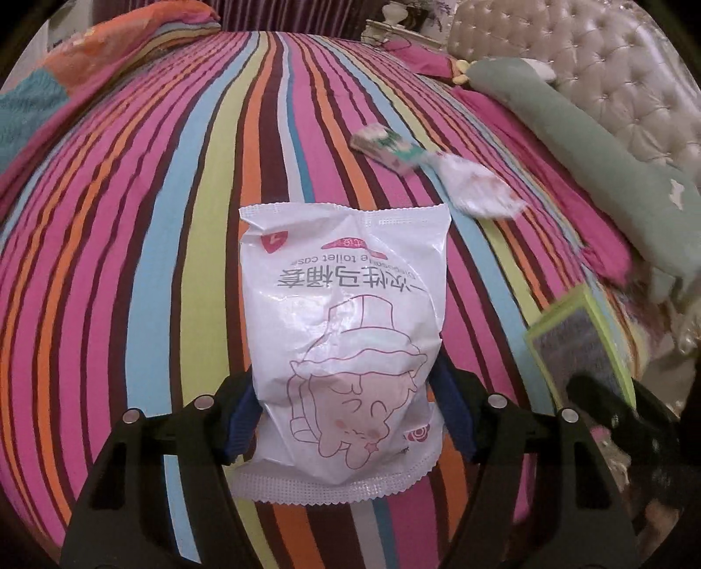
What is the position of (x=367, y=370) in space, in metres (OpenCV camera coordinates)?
(0.005, 0.025, 0.076)

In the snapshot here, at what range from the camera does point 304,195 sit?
0.695 feet

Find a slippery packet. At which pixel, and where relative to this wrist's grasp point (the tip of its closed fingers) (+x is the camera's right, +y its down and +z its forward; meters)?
(346, 315), offset (-0.001, -0.025, -0.049)

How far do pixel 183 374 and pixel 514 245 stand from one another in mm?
324

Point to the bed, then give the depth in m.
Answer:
(132,219), 0.158 m

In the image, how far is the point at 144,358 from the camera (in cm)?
11.7

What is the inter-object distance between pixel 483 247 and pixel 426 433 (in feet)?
0.68

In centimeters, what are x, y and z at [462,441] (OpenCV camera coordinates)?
(3.3, 4.7, 6.6)

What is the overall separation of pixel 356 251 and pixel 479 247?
0.19 m

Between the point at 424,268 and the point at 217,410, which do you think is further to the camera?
the point at 424,268

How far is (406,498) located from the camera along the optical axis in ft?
0.38

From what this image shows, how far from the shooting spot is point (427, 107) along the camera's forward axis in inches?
17.61

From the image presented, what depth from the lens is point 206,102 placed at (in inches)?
10.54

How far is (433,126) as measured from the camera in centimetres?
38.5

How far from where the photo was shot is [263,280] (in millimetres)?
86

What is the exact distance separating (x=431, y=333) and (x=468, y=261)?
161 mm

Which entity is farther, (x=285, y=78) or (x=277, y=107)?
(x=285, y=78)

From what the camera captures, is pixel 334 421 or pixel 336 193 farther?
pixel 336 193

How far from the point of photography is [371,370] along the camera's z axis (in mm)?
76
